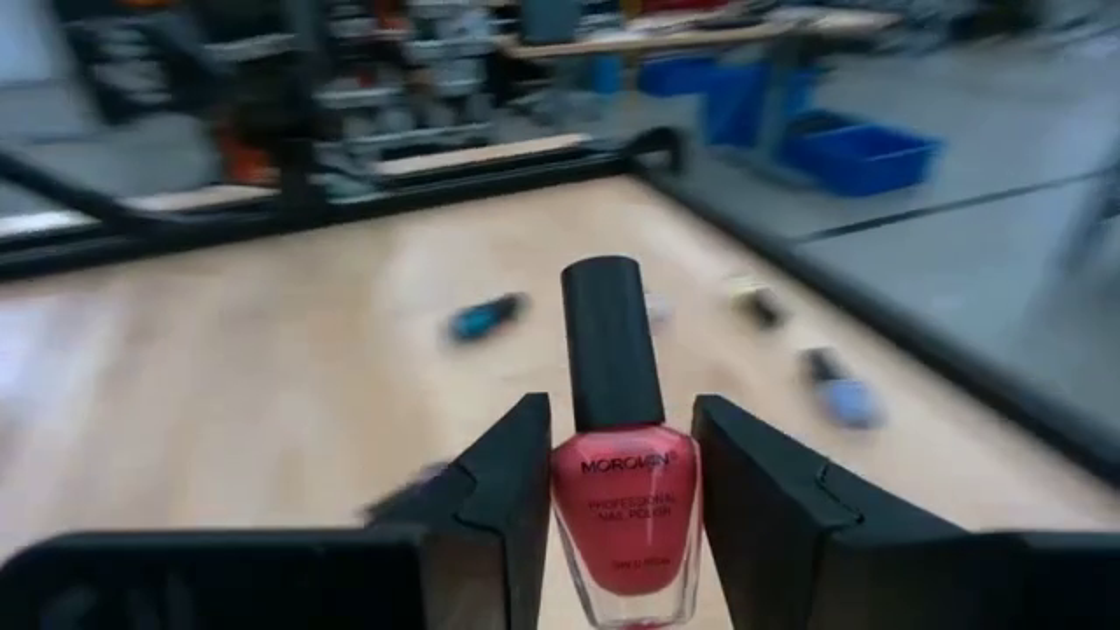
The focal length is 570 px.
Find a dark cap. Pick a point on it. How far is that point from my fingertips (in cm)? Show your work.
Where the fingertips would meet: pixel (619, 414), depth: about 10.9 cm
Dark cap: pixel (613, 364), depth: about 9.7 cm
Ahead = object depth - fingertip depth = 9.7 - 10.9 = -1.2 cm
Right of the fingertips: about -0.2 cm
Down from the fingertips: about -1.0 cm
Distance = sqrt(ahead^2 + right^2 + down^2) = sqrt((-1.2)^2 + (-0.2)^2 + (-1.0)^2) = 1.6 cm
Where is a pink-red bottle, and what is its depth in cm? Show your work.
Pixel: (627, 462)
Edges: (567, 442), (693, 442)
Apparent size = 693 - 567 = 126 px
Real size: about 2.0 cm
Distance = focal length * real size / apparent size = 570 * 2.0 / 126 = 9.0 cm
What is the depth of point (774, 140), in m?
3.029
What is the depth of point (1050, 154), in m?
3.048
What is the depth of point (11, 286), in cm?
48.8
